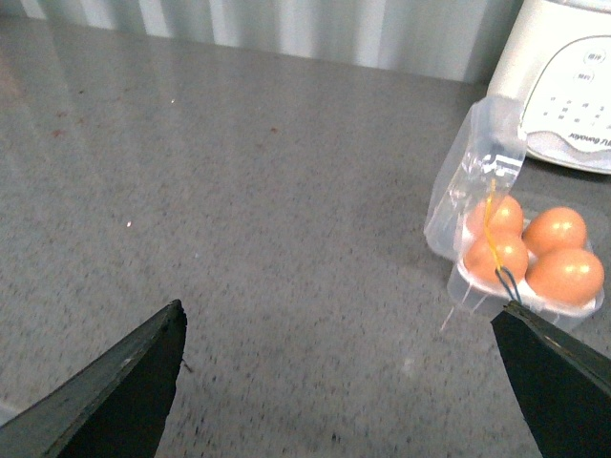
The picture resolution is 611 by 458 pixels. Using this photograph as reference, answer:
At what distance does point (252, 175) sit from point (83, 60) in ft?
1.53

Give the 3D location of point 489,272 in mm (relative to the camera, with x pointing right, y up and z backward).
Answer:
(130, -27, -269)

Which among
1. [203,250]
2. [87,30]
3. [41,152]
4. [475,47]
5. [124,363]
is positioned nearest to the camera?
[124,363]

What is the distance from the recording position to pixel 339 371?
252 millimetres

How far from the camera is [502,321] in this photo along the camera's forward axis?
9.8cm

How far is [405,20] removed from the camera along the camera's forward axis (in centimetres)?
63.3

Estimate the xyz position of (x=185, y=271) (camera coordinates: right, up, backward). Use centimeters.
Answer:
(-9.7, -3.0, -31.0)

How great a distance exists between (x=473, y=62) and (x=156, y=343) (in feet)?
2.35

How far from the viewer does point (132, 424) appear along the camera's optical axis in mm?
75

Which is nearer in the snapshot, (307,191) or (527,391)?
(527,391)

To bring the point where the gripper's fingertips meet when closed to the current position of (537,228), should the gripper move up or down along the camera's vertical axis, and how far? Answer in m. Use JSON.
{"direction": "up", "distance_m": 0.026}

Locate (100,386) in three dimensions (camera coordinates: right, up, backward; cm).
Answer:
(-3.7, -2.8, -6.8)

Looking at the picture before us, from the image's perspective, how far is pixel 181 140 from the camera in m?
0.47

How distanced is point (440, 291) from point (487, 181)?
0.378 ft

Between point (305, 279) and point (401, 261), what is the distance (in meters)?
0.09

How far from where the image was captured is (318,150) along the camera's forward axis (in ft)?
1.52

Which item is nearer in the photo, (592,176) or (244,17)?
(592,176)

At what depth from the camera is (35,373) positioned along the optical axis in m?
0.24

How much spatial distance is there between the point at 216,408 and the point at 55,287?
16.4 cm

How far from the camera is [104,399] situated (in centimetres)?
6.6

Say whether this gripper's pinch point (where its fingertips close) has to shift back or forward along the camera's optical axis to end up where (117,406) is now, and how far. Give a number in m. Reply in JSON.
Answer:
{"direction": "back", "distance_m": 0.031}

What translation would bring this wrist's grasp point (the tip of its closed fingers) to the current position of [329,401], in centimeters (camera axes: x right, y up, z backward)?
(0.6, -8.3, -13.5)

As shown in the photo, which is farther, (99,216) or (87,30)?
(87,30)

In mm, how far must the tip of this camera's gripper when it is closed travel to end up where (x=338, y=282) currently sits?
208

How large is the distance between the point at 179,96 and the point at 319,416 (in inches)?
19.48

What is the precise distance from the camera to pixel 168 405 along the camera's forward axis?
9.1 centimetres

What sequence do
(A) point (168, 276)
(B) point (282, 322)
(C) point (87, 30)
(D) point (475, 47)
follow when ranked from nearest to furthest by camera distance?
(B) point (282, 322) < (A) point (168, 276) < (D) point (475, 47) < (C) point (87, 30)
